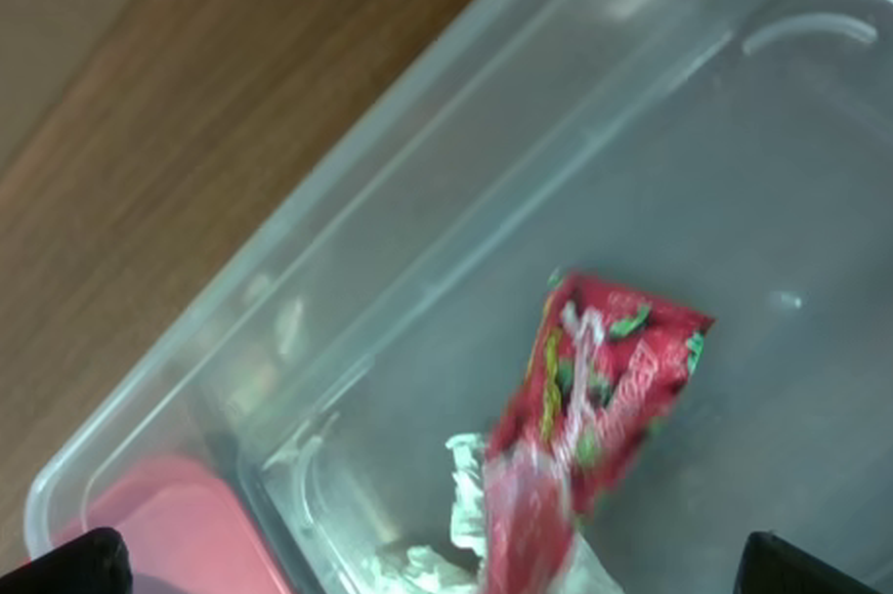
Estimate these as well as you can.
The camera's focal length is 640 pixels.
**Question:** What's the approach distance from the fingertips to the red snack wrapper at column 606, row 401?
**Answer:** 0.080 metres.

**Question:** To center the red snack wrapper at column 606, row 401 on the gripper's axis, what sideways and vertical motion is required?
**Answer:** 0.048 metres to the right; 0.020 metres down.

